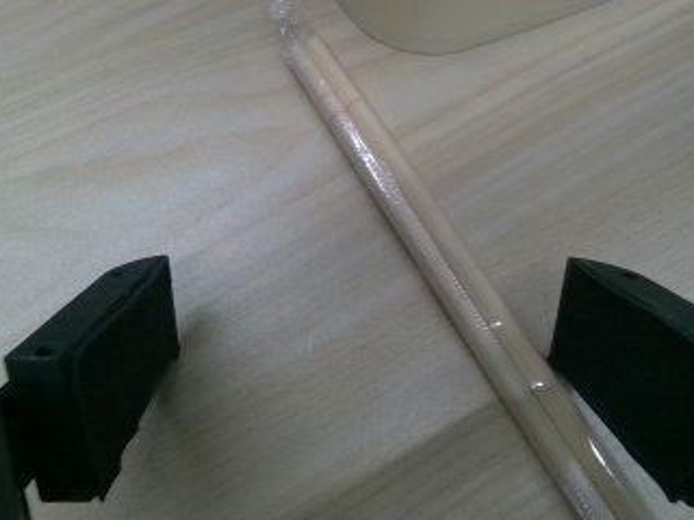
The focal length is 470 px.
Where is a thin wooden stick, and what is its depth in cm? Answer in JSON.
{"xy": [588, 477], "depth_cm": 9.4}
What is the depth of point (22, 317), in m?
0.11
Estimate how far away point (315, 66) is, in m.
0.13
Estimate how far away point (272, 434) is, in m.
0.10
